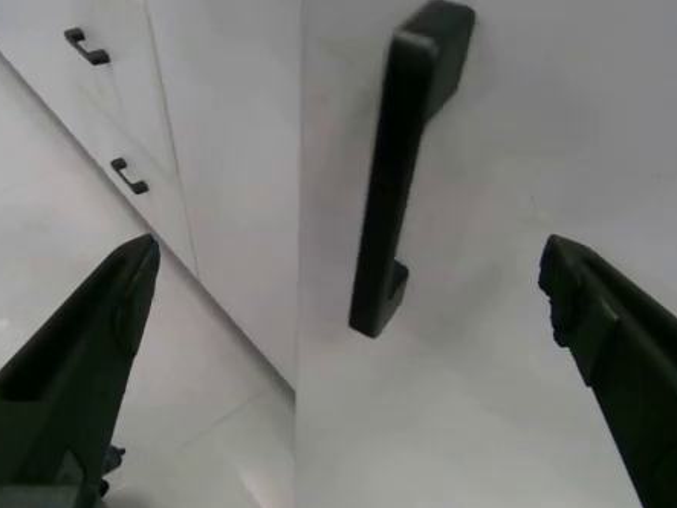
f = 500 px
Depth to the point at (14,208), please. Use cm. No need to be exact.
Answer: The camera is 103 cm from the point at (14,208).
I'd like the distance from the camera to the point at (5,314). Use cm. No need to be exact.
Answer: Maybe 86 cm.
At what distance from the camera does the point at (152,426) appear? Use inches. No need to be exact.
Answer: That's 29 in.
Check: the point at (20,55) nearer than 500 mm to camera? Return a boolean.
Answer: False
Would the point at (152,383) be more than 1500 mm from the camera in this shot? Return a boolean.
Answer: False
